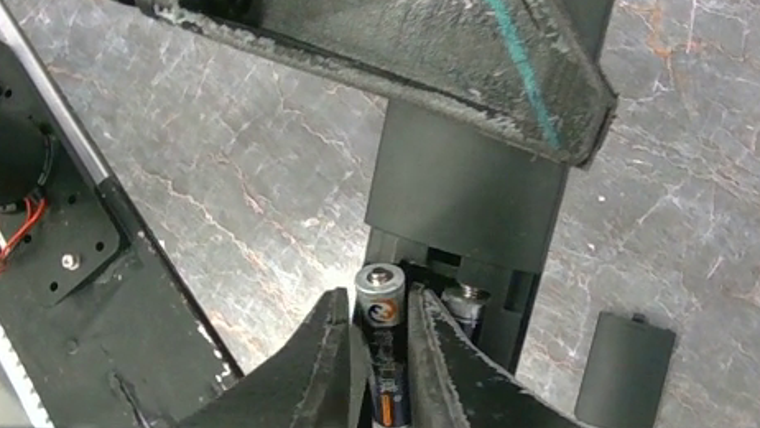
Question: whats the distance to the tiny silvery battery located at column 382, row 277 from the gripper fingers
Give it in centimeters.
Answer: 1 cm

